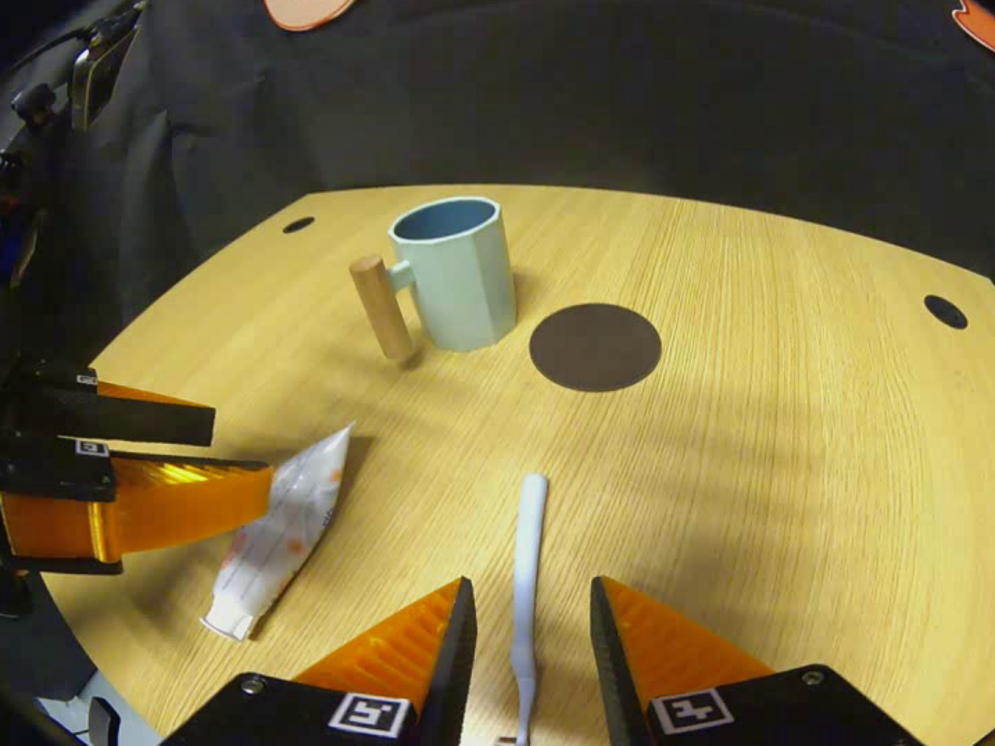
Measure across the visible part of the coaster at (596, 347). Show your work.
Actual span ≈ 8.7 cm
Edge pixels: (529, 348), (661, 348)
Apparent span = 661 − 529 = 132 px
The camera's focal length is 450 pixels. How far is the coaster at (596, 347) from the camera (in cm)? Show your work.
Distance = focal length × actual span ÷ apparent span = 450 × 8.7 ÷ 132 = 29.7 cm
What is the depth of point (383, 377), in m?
0.294
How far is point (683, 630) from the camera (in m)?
0.104
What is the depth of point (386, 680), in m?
0.082
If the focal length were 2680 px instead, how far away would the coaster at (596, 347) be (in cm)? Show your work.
Distance = focal length × actual span ÷ apparent span = 2680 × 8.7 ÷ 132 = 176.6 cm
